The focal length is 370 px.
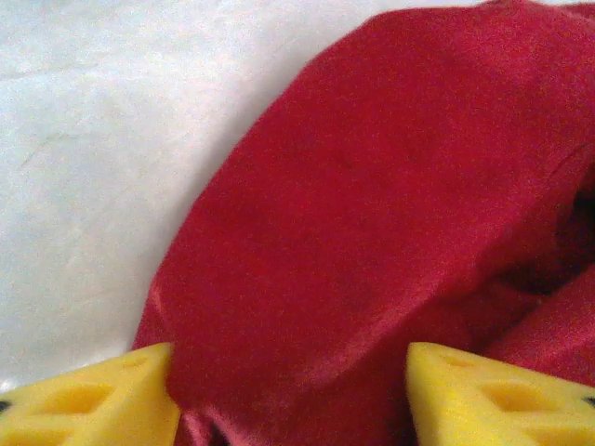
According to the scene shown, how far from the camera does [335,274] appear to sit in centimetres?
8.7

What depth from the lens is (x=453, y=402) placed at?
2.64 inches

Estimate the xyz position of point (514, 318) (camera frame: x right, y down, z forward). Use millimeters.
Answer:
(58, 25, 94)

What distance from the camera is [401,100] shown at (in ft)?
0.31

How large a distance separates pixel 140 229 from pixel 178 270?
20 millimetres

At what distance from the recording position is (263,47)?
0.10 meters

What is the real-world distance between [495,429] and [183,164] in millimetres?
88

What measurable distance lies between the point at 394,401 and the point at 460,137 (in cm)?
6.8

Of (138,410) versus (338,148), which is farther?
(338,148)

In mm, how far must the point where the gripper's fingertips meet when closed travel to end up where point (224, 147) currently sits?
61

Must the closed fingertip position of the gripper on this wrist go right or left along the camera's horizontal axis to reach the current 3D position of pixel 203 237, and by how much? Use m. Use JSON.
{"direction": "left", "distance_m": 0.022}

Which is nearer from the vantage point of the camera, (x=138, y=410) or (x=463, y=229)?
(x=138, y=410)

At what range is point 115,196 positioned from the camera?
9.3 cm

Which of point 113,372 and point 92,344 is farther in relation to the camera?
point 92,344

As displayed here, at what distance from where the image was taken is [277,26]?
0.10 m

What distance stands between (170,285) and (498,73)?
0.10 metres

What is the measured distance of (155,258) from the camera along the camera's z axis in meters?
0.10

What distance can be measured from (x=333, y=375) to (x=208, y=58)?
8.5 centimetres

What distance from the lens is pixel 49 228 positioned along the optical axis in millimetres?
88

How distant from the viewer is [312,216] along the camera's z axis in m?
0.09

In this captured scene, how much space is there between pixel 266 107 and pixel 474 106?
0.06 meters

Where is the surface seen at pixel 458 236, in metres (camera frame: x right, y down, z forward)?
(0.041, 0.003, 0.089)

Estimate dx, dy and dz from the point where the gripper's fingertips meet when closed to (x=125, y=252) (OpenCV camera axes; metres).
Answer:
(-0.045, -0.028, 0.004)

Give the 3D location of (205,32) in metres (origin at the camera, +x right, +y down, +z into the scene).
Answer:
(-0.022, -0.050, 0.094)
